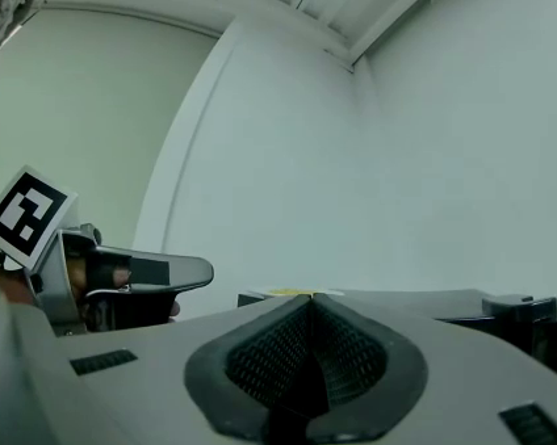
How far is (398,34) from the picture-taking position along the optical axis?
0.880 metres

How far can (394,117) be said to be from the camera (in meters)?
0.934

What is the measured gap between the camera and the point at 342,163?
1.000 m

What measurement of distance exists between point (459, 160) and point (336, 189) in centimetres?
58.7

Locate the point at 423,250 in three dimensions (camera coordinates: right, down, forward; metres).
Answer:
(0.632, 0.140, 0.743)

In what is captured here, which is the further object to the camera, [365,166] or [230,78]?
[365,166]

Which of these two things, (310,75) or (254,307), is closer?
(254,307)

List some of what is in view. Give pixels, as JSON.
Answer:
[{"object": "stand", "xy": [514, 310]}]

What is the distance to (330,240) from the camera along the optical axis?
0.875 m

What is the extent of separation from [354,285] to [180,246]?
0.733 metres

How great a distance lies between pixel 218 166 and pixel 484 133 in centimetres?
109.6

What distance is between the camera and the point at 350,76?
1237 millimetres

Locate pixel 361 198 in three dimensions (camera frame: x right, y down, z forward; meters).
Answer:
(0.445, -0.122, 1.002)

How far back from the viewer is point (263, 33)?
99.6 cm

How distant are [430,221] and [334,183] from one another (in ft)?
1.613

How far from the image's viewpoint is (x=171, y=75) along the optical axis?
93.6 cm

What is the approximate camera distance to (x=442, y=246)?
668mm
